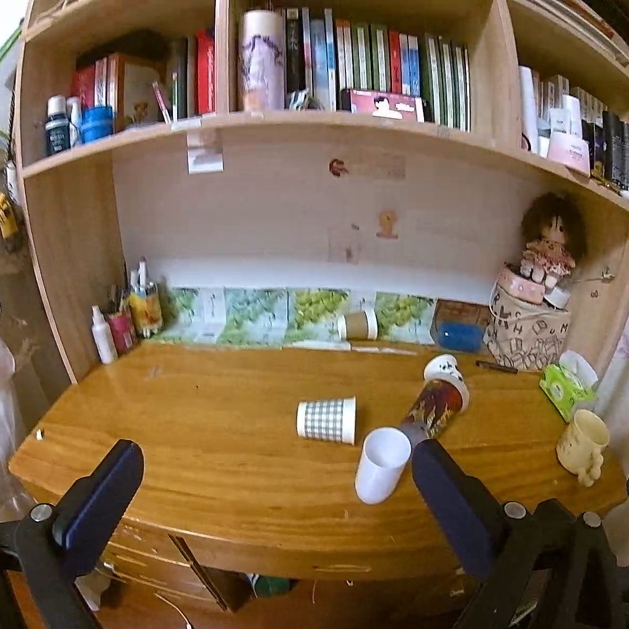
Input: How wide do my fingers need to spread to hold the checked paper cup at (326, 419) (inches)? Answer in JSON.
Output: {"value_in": 2.4}
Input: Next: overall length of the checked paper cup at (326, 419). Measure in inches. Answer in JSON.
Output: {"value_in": 3.4}
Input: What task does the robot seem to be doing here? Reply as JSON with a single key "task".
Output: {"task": "picking up or tidying cups on a desk"}
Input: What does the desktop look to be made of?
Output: It looks like varnished wood.
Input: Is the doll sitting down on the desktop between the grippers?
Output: No, it's off to the right.
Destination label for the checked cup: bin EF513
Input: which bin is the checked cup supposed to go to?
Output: It should go to bin EF513.
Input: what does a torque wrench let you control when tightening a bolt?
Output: How much torque is applied
